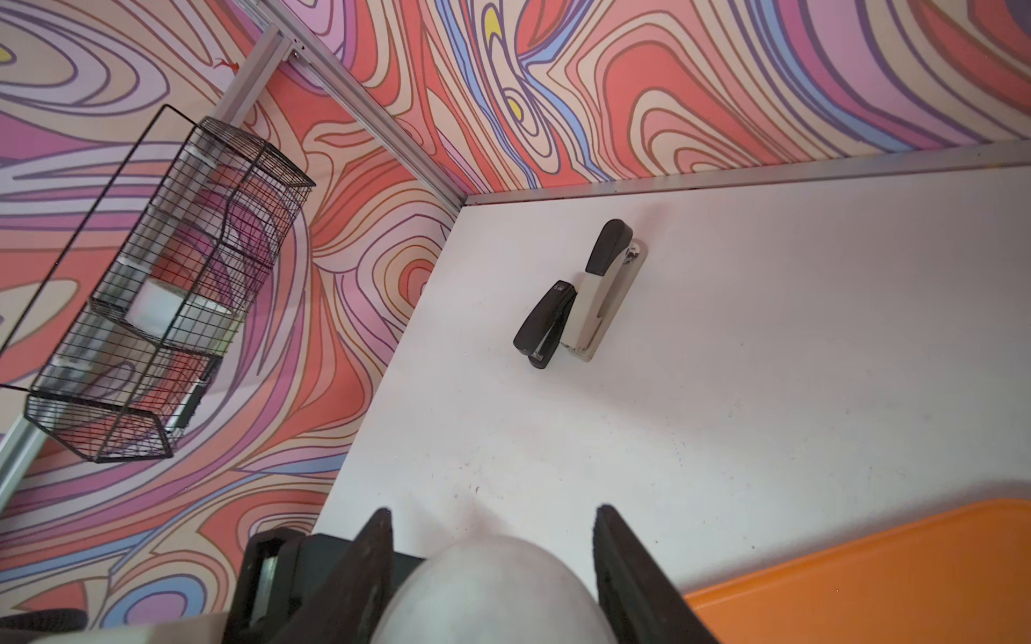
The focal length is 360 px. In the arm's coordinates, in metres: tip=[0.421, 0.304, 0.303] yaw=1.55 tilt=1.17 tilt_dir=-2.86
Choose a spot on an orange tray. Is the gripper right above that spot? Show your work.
Orange tray: at (893, 605)
Going straight down, the gripper lands at: (500, 527)
Offset right in the picture ≈ 0.102 m
Offset up in the picture ≈ -0.018 m
Picture right, in the arm's axes = (cos(yaw), sin(yaw)) = (cos(1.55), sin(1.55)) = (0.021, 1.000)
Picture up, in the arm's axes = (-sin(yaw), cos(yaw)) = (-1.000, 0.021)
Move = offset right × picture right + offset up × picture up = 0.102 × (0.021, 1.000) + (-0.018) × (-1.000, 0.021) = (0.020, 0.102) m
New position = tip + move = (0.421, 0.304) + (0.020, 0.102) = (0.441, 0.406) m
Distance to move = √(0.020² + 0.102²) = 0.104 m
Lined up (within 0.02 m)? 0.104 ≥ 0.02, so no
